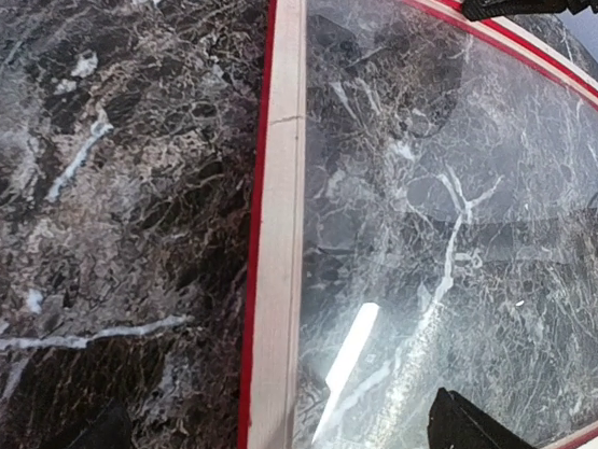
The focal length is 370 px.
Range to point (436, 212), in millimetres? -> 182 millimetres.
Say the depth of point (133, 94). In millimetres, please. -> 147 millimetres.
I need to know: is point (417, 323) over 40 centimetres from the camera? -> No.
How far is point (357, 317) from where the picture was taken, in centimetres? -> 15.3 centimetres.
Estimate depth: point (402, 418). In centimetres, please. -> 14.7 centimetres.
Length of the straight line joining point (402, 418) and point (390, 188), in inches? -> 4.2 inches.
